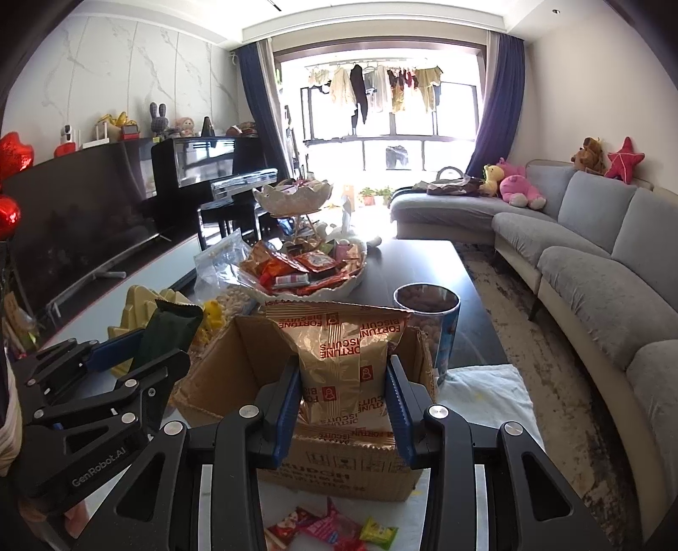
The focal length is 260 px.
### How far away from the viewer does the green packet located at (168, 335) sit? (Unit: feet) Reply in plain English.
Relative to the camera, the green packet located at (168, 335) sits at a depth of 0.5 ft.

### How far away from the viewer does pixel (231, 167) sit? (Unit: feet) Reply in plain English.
Relative to the camera, pixel (231, 167) sits at a depth of 6.8 ft.

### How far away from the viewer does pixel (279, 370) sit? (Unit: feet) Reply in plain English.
Relative to the camera, pixel (279, 370) sits at a depth of 1.1 ft.

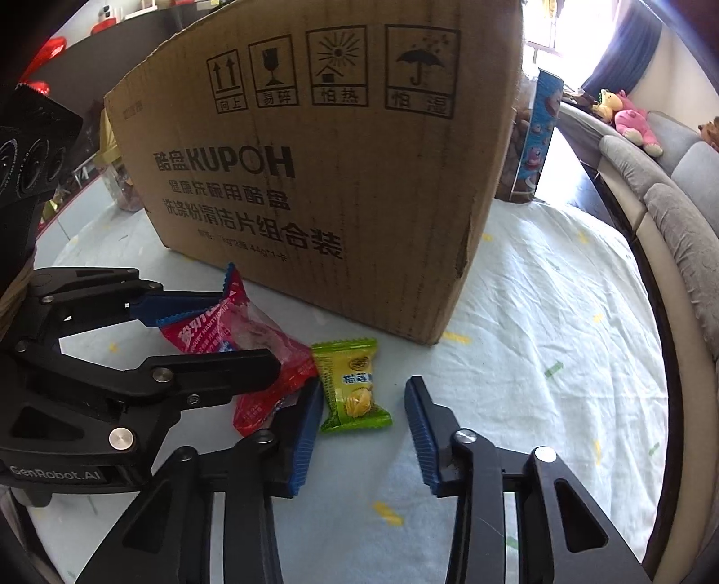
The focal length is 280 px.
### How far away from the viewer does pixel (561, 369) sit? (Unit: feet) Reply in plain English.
Relative to the camera, pixel (561, 369) sits at a depth of 0.4 ft.

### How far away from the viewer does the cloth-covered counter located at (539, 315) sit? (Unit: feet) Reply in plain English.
Relative to the camera, the cloth-covered counter located at (539, 315) sits at a depth of 0.5 ft.

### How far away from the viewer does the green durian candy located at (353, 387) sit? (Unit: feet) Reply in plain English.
Relative to the camera, the green durian candy located at (353, 387) sits at a depth of 0.4 ft.

